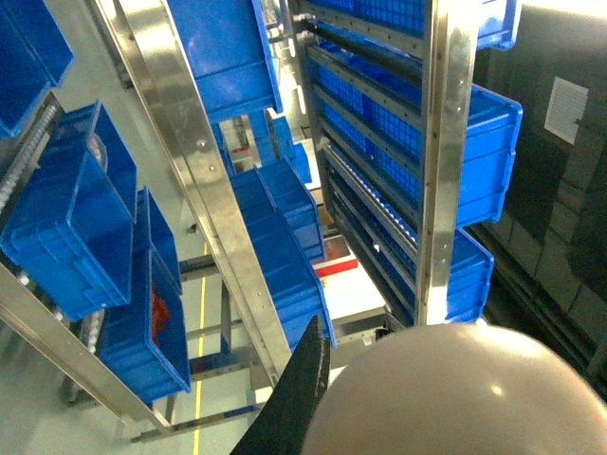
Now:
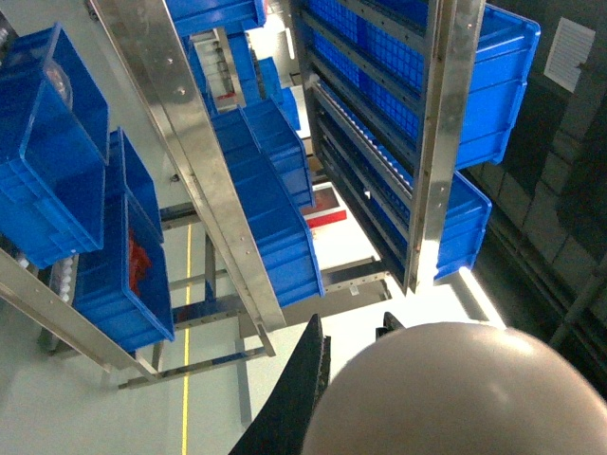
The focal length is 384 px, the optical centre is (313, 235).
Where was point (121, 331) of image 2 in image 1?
[141, 382]
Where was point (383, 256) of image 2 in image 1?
[393, 307]
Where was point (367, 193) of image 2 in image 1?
[376, 247]
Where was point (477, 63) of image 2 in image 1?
[468, 137]
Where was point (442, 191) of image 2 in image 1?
[445, 248]
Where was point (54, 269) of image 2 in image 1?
[84, 322]
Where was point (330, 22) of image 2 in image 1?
[339, 94]
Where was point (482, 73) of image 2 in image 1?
[474, 145]
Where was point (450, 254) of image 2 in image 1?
[457, 306]
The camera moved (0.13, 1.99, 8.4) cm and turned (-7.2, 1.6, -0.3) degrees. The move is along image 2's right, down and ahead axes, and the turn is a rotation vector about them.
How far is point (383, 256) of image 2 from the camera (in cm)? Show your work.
Same point in image 1: (393, 307)
Lens distortion: small
Without the rotation = (393, 307) rotated by (7.2, -1.6, 0.3) degrees = (380, 258)
Shift in x = 380 − 383 = -3 px, too small to triangulate
Estimated depth ≈ 157.9 cm
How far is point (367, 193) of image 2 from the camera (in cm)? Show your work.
Same point in image 1: (376, 247)
Lens distortion: small
Without the rotation = (376, 247) rotated by (7.2, -1.6, 0.3) degrees = (365, 199)
Shift in y = 199 − 193 = 6 px, too small to triangulate
Estimated depth ≈ 178.7 cm
